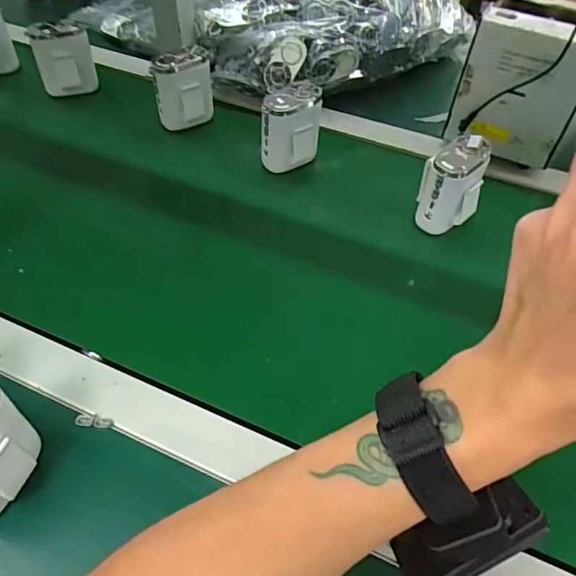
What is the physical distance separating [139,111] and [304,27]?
0.23 m

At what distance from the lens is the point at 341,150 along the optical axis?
0.61 metres

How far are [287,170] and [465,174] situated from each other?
0.650 feet

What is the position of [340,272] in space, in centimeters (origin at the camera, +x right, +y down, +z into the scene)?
(5.3, -1.6, 49.6)

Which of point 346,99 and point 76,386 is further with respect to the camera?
point 346,99

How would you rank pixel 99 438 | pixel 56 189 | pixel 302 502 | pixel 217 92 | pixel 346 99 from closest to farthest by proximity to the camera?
pixel 302 502, pixel 99 438, pixel 56 189, pixel 217 92, pixel 346 99

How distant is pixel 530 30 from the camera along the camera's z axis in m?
0.49

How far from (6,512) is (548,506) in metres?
0.38

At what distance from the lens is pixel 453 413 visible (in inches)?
8.29

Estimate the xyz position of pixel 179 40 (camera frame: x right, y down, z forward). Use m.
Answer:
(-0.137, -0.311, 0.621)

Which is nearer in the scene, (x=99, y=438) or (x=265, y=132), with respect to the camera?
(x=99, y=438)

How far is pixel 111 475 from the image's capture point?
37.2cm

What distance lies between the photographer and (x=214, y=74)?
0.64 meters

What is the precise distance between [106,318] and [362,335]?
0.24 metres

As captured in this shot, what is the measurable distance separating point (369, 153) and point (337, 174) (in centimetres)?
5.5

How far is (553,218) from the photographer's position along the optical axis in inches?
7.60

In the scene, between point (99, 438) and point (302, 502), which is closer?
point (302, 502)

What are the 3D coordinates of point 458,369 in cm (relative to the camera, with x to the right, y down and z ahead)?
(7.7, 3.7, 22.4)

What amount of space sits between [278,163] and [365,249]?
142 mm

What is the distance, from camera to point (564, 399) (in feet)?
0.62

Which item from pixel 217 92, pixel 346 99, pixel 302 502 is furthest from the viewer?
pixel 346 99

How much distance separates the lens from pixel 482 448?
203 mm

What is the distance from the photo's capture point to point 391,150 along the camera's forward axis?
0.61 meters
